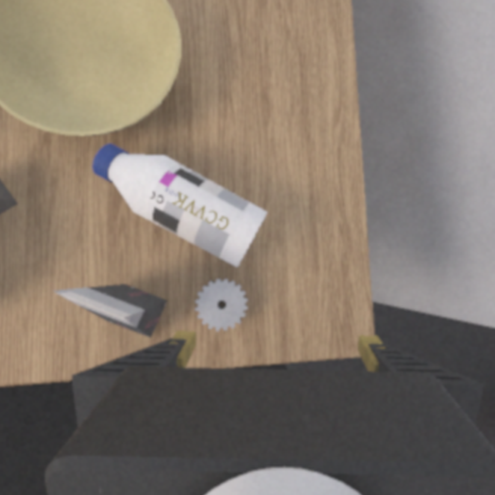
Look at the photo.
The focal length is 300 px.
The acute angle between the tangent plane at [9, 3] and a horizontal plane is 57 degrees.
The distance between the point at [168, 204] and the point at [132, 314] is 9.0 centimetres.
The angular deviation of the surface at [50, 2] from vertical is 47 degrees.
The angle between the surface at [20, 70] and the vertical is 51 degrees.
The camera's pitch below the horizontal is 85 degrees.
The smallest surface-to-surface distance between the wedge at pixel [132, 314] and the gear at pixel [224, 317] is 2.8 centimetres.
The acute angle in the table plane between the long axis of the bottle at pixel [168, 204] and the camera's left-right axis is 28 degrees.
